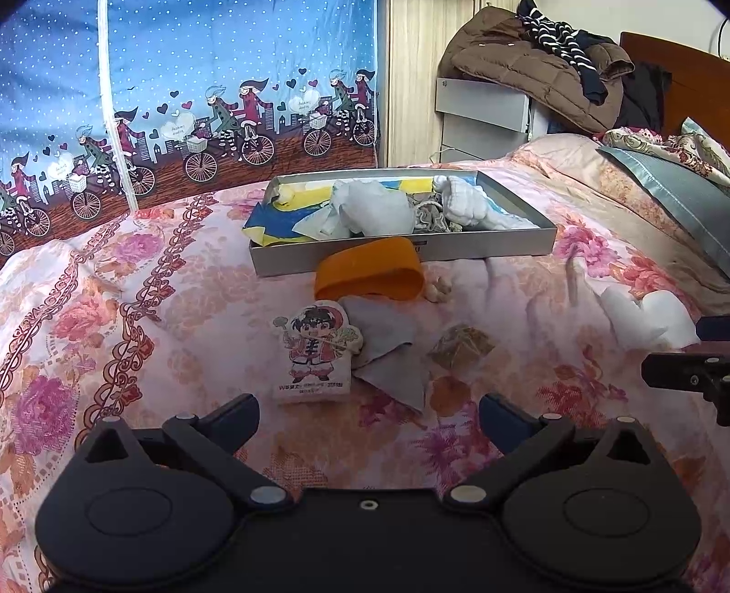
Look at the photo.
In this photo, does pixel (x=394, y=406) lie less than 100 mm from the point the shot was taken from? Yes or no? no
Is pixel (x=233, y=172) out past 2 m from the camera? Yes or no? no
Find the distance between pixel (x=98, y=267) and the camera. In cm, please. Close to 35.0 cm.
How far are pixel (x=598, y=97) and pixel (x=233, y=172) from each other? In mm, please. That's roughly 1075 mm.
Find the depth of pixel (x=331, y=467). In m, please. Depth: 0.182 m.
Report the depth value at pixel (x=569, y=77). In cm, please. Roughly 63.3 cm.
